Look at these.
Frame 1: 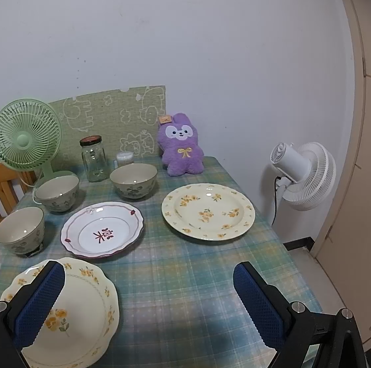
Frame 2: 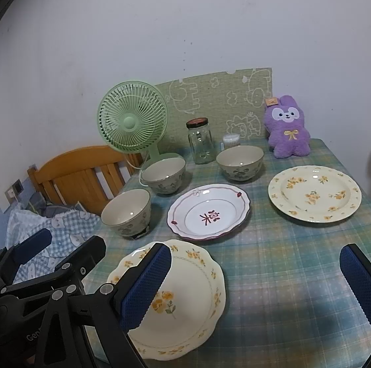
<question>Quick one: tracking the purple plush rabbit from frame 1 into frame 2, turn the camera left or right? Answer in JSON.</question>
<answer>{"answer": "right"}</answer>
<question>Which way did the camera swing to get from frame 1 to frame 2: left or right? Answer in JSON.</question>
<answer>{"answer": "left"}</answer>
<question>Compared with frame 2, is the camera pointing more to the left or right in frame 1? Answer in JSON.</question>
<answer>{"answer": "right"}</answer>
